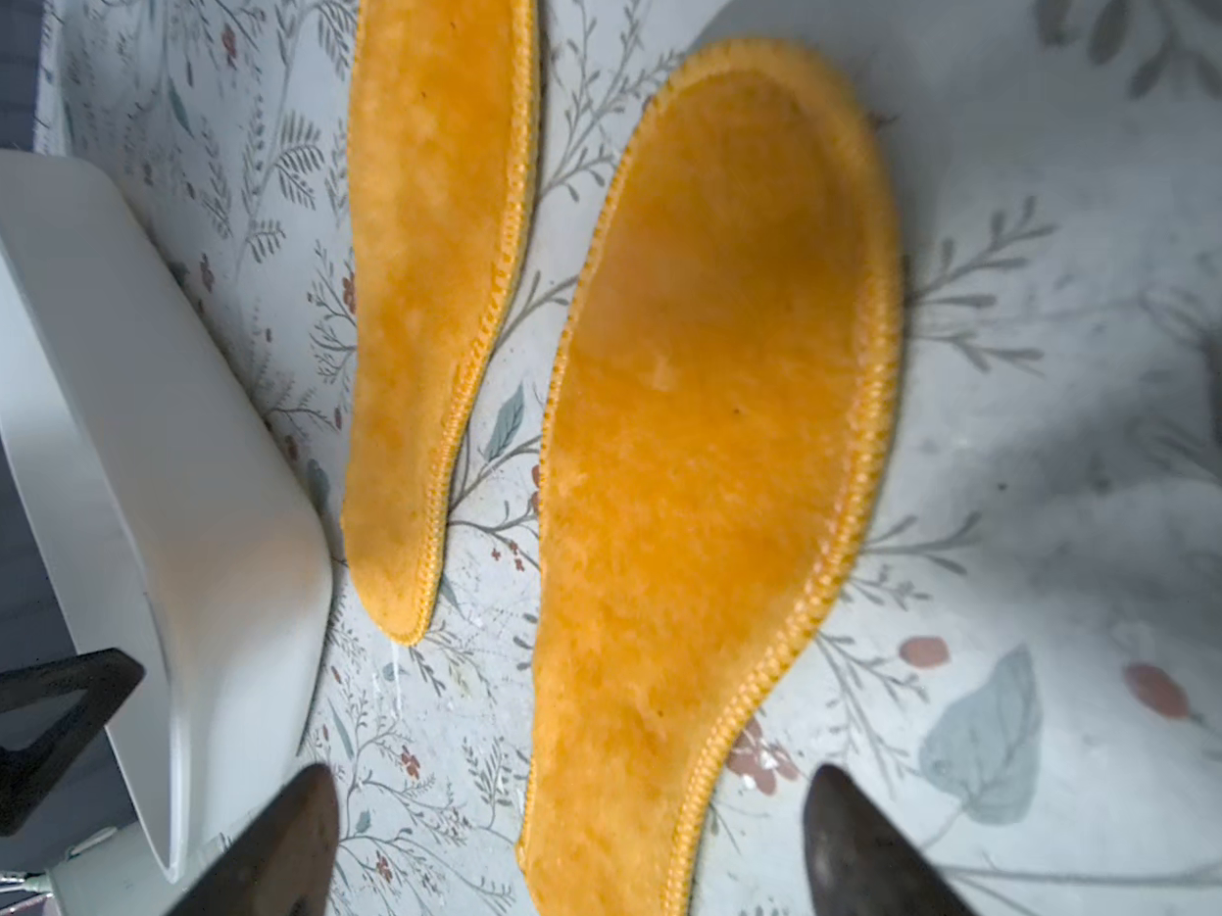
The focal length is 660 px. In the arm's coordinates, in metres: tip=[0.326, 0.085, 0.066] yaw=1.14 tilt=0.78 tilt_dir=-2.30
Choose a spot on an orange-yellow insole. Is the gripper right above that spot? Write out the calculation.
Orange-yellow insole: at (719, 408)
Spot straight below the gripper: (760, 651)
Offset right in the picture ~ -0.012 m
Offset up in the picture ~ 0.044 m
Picture right, in the arm's axes = (cos(yaw), sin(yaw)) = (cos(1.14), sin(1.14)) = (0.418, 0.909)
Picture up, in the arm's axes = (-sin(yaw), cos(yaw)) = (-0.909, 0.418)
Move = offset right * picture right + offset up * picture up = -0.012 * (0.418, 0.909) + 0.044 * (-0.909, 0.418) = (-0.045, 0.007) m
Target = tip + move = (0.326, 0.085) + (-0.045, 0.007) = (0.281, 0.092) m
Length of the move = sqrt((-0.045)**2 + 0.007**2) = 0.046 m
Lined up (within 0.02 m)? 0.046 >= 0.02, so no
